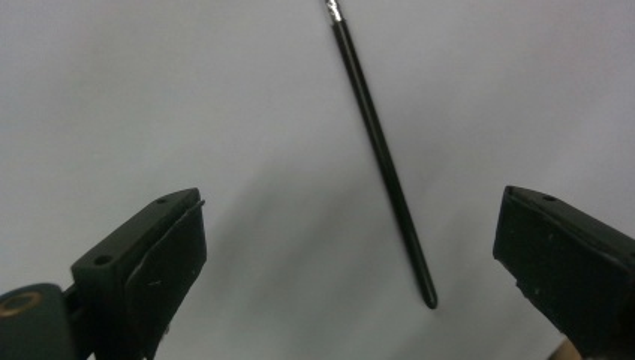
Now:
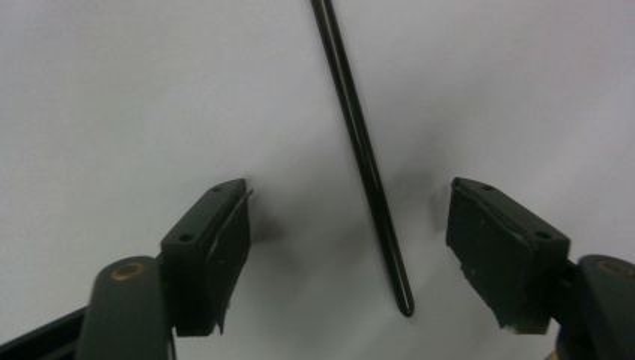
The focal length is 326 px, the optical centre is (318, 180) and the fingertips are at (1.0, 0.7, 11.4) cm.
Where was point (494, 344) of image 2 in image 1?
[529, 333]
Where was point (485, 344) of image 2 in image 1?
[520, 333]
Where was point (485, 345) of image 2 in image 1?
[520, 334]
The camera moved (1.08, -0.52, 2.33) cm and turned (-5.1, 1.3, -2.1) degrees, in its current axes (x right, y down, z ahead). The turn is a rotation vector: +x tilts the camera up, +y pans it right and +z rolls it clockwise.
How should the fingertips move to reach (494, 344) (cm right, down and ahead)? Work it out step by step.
Same point in image 1: (529, 333)
Lens distortion: small
Corrected for the turn = (529, 333) rotated by (5.1, -1.3, 2.1) degrees = (506, 304)
Shift in y = 304 - 344 = -40 px
Pixels from centre = 304 - 180 = 124 px
Depth = (focal length · move down - pixels from centre · move ahead) / shift = (326 · (-0.52) - 124 · 2.33) / (-40) = (-169.52 - 288.92) / (-40) = -458.44 / (-40) = 11.5 cm
Right of the camera = (x - centre x) · depth / focal length = (494 - 318) · 11.5 / 326 = 6.2 cm
Down from the camera = (y - centre y) · depth / focal length = (344 - 180) · 11.5 / 326 = 5.8 cm
From the fingertips = (right, down, depth) - fingertips = (6.2, 5.8, 11.5) - (1.0, 0.7, 11.4) = (5.2, 5.1, 0.1) cm
Would the fingertips close on that exact spot? no
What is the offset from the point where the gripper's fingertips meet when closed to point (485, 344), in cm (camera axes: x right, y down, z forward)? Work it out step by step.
Same point in image 1: (520, 333)
Lens distortion: small
Corrected for the turn = (520, 333) rotated by (5.1, -1.3, 2.1) degrees = (498, 304)
Shift in y = 304 - 344 = -40 px
Pixels from centre = 304 - 180 = 124 px
Depth = (focal length · move down - pixels from centre · move ahead) / shift = (326 · (-0.52) - 124 · 2.33) / (-40) = (-169.52 - 288.92) / (-40) = -458.44 / (-40) = 11.5 cm
Right of the camera = (x - centre x) · depth / focal length = (485 - 318) · 11.5 / 326 = 5.9 cm
Down from the camera = (y - centre y) · depth / focal length = (344 - 180) · 11.5 / 326 = 5.8 cm
From the fingertips = (right, down, depth) - fingertips = (5.9, 5.8, 11.5) - (1.0, 0.7, 11.4) = (4.9, 5.1, 0.1) cm
Would the fingertips close on that exact spot? no
